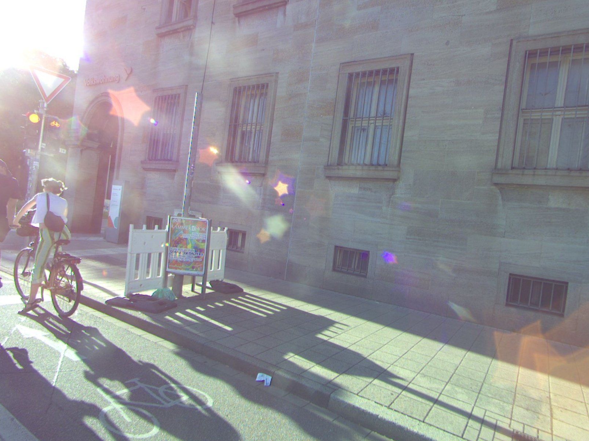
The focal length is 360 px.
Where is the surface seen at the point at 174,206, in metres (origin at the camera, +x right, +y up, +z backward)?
(-3.49, 0.38, -10.86)

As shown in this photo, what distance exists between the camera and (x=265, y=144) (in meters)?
8.99

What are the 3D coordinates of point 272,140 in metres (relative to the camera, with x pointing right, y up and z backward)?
(-0.52, 1.86, -8.93)

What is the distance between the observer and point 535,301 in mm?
5711

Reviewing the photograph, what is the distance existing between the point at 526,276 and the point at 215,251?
5.50m

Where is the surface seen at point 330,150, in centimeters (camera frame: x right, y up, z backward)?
(80, 147, -790)

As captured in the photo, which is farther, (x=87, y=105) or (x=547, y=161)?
(x=87, y=105)

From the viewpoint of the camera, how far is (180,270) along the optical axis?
5.89m

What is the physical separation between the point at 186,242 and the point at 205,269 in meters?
0.50

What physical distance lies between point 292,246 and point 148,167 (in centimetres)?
589

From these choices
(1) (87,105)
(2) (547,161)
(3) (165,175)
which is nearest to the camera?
(2) (547,161)

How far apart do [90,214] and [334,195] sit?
11095 millimetres

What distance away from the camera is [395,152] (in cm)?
710

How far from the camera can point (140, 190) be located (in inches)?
468

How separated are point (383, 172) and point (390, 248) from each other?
1.46 metres

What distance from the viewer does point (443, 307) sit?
20.8ft

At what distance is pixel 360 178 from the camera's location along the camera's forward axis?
7.44 meters

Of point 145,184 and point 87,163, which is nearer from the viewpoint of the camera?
point 145,184

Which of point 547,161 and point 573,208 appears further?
point 547,161

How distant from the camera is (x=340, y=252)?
311 inches

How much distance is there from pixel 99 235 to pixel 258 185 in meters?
8.84

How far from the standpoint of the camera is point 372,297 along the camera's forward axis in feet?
23.4

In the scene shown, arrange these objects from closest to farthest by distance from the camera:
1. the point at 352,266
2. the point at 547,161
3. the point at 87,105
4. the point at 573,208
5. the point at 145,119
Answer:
the point at 573,208 < the point at 547,161 < the point at 352,266 < the point at 145,119 < the point at 87,105
